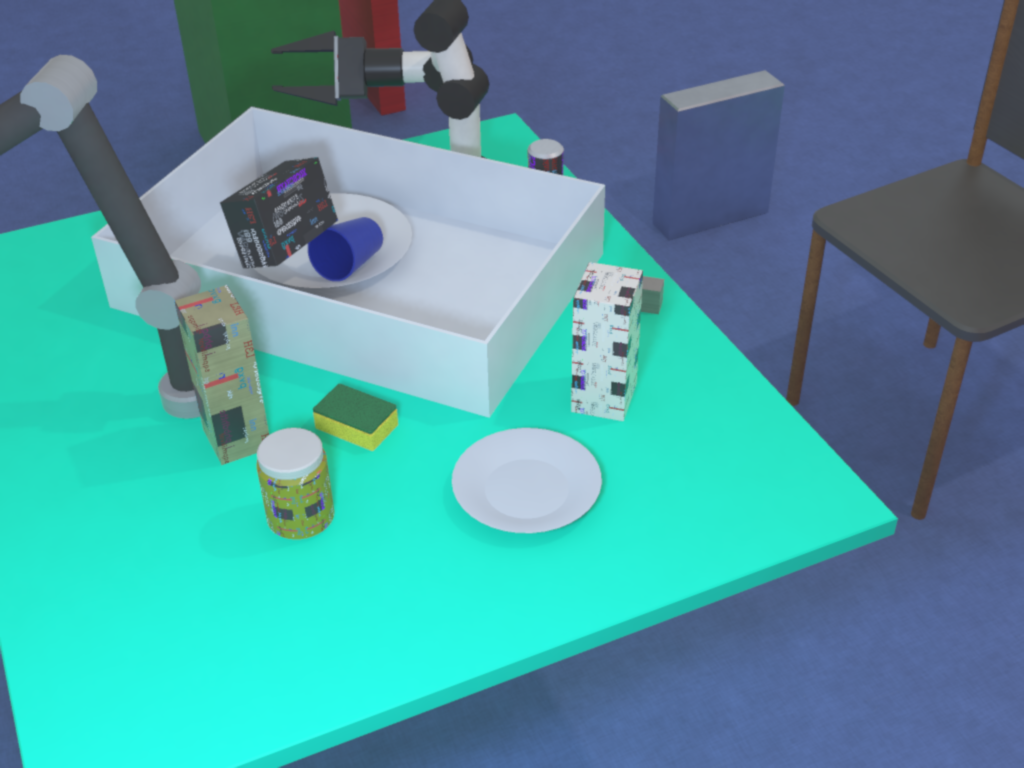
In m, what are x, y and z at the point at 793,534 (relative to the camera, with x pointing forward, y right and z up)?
(1.519, 0.326, -0.174)

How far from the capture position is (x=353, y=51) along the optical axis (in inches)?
81.90

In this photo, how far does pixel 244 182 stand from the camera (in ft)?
6.904

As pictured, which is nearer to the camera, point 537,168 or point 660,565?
point 660,565

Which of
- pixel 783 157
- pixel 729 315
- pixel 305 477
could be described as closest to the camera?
pixel 305 477

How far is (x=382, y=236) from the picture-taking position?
1.932 metres

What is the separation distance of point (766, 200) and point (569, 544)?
1.957 metres

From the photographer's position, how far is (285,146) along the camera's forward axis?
6.856 ft

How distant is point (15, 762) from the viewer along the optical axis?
2108 millimetres

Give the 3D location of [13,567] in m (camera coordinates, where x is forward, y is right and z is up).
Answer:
(1.498, -0.570, -0.210)

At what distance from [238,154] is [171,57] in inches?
84.36

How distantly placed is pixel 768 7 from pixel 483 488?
309.0 centimetres

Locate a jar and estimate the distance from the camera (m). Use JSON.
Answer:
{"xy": [295, 483], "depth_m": 1.462}

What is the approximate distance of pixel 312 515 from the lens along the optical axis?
1.500 metres

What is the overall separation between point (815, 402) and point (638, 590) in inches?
54.93

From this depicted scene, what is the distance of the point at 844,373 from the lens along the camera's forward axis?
2819mm

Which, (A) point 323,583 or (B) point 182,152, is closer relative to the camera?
(A) point 323,583

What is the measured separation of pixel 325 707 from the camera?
134.5 cm
